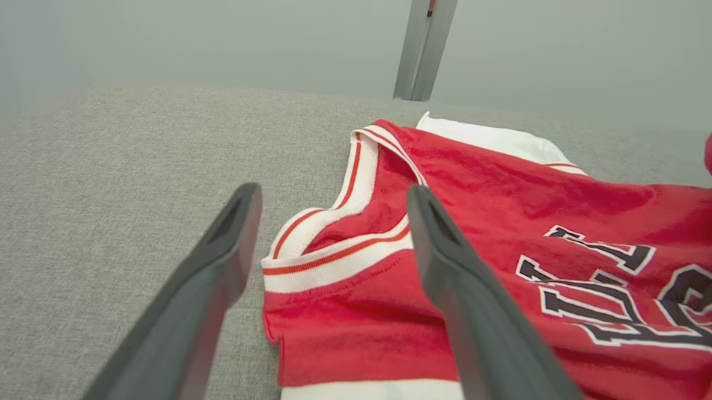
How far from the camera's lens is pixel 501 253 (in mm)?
214

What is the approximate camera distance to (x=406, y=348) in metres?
0.173

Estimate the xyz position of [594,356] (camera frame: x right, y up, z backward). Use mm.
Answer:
(102, -67, -166)

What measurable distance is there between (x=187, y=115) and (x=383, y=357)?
27.4cm

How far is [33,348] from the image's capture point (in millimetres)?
153

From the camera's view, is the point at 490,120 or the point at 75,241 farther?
the point at 490,120

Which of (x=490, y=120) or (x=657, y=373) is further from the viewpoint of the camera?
(x=490, y=120)

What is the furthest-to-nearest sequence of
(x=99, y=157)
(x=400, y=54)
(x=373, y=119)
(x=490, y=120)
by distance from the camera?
(x=400, y=54), (x=490, y=120), (x=373, y=119), (x=99, y=157)

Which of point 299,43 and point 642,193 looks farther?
point 299,43

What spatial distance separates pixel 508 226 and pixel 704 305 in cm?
10.1

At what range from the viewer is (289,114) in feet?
1.134

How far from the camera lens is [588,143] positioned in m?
0.377

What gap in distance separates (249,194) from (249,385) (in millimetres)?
105

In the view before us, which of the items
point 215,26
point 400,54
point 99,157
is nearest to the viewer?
point 99,157

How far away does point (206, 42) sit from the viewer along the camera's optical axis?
0.626 metres

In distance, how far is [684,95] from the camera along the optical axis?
76.9 cm

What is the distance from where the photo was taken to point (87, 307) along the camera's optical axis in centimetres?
17.0

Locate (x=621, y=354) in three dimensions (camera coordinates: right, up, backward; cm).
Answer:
(11.1, -6.5, -16.3)

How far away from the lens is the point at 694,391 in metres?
0.162

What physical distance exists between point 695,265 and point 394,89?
0.573m

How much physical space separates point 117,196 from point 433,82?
61.9cm

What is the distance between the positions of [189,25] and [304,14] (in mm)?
206

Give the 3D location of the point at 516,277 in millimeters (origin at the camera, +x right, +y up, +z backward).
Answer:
(86, -41, -207)
